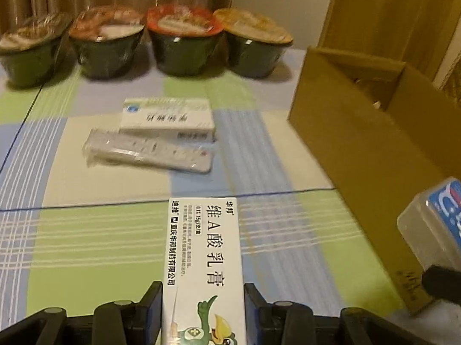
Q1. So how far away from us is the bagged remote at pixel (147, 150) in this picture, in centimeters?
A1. Approx. 36.9 centimeters

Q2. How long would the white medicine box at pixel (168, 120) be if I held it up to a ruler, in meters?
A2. Approx. 0.121 meters

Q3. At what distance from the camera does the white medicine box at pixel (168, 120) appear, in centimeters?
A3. Approx. 39.7 centimeters

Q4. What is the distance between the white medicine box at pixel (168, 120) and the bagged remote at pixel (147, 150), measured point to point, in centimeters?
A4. Approx. 5.7 centimeters

